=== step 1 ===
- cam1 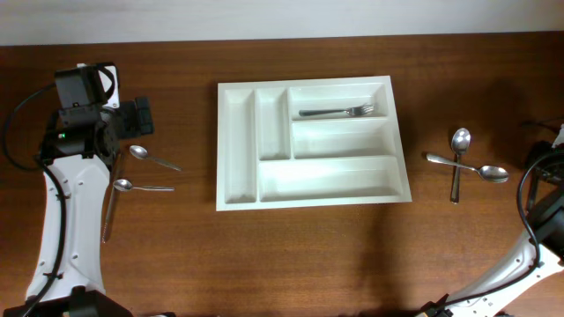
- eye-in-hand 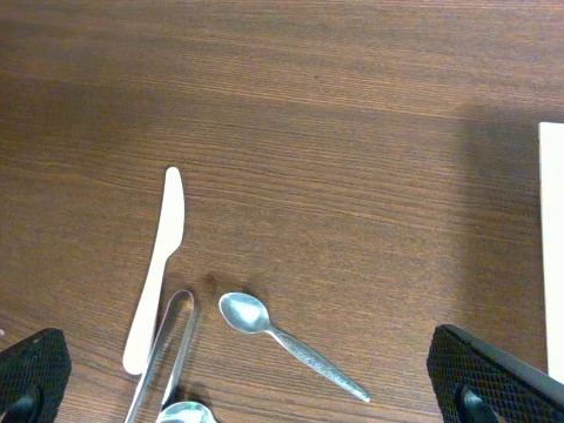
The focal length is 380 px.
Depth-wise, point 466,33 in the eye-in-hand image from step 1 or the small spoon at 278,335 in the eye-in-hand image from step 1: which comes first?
small spoon at 278,335 in the eye-in-hand image from step 1

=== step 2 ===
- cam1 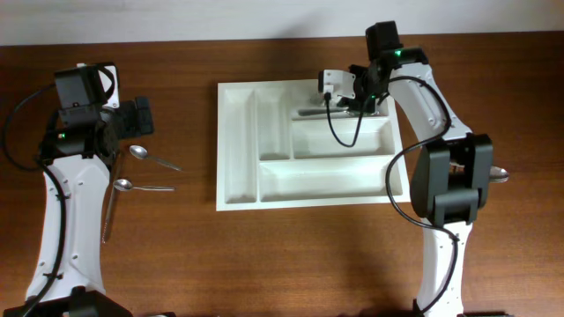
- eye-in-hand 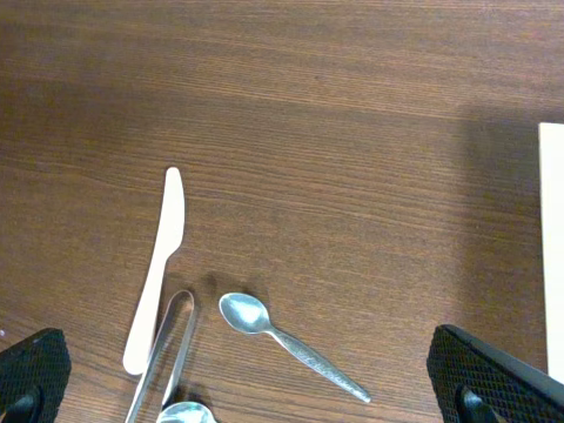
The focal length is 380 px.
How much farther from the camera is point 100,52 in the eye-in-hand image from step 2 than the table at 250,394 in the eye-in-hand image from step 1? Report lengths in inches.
4.0

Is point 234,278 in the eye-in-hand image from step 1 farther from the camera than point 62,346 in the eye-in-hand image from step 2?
yes

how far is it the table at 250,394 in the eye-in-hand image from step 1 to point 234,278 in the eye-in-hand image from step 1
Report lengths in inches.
3.5

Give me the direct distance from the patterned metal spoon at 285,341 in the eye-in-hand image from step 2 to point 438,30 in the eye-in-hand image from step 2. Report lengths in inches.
12.8

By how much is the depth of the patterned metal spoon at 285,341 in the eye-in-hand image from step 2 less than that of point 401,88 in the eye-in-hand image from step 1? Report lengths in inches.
2.4

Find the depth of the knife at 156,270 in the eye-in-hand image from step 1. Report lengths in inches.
12.7

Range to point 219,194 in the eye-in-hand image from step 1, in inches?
13.4

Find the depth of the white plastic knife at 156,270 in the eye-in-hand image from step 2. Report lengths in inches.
12.7

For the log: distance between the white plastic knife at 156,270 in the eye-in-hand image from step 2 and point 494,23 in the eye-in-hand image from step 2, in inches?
15.4

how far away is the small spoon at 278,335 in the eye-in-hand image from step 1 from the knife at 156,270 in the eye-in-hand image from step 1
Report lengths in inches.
4.6

